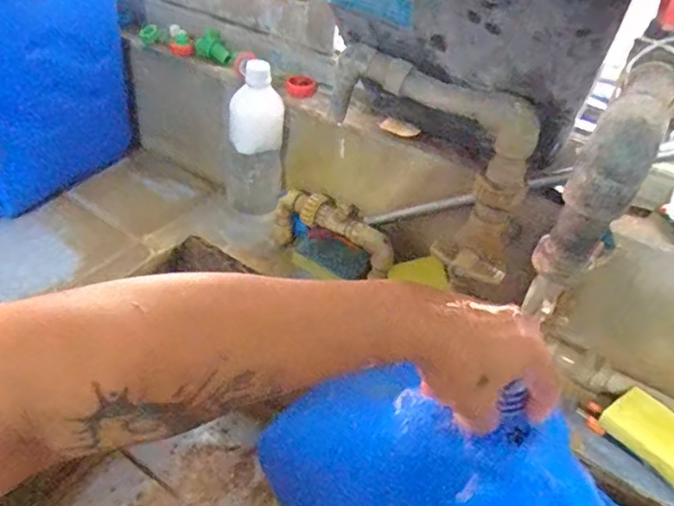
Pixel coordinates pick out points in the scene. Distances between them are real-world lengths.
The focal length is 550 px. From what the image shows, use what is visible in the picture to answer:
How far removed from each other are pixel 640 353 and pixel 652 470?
0.433ft

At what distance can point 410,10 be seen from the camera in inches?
18.60

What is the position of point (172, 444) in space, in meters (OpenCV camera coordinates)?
(-0.271, 0.313, 0.888)

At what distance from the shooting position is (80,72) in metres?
0.876

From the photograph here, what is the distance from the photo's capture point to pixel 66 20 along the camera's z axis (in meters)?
0.802

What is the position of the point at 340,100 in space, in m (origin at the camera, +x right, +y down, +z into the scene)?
(0.003, -0.164, 0.593)

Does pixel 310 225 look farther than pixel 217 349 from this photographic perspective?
Yes

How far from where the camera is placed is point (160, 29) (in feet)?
2.954

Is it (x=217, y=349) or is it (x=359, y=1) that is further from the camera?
(x=359, y=1)

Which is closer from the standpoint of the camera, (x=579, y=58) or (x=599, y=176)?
(x=599, y=176)

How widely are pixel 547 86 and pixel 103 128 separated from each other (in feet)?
2.521

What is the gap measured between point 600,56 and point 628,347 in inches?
16.00

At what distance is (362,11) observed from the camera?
0.503 m

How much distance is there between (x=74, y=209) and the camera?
877mm

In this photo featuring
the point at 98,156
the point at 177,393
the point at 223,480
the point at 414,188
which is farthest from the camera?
the point at 98,156

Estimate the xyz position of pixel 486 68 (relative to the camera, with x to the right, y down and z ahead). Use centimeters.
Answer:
(13.1, -16.3, 49.4)

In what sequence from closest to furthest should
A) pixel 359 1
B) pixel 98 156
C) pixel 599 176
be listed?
1. pixel 599 176
2. pixel 359 1
3. pixel 98 156

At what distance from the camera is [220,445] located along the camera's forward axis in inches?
35.81

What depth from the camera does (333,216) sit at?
0.749m

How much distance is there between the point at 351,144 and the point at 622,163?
1.672ft

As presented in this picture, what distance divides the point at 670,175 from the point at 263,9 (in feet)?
1.943

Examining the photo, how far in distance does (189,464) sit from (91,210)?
1.470ft

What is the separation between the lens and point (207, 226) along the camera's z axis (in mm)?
899
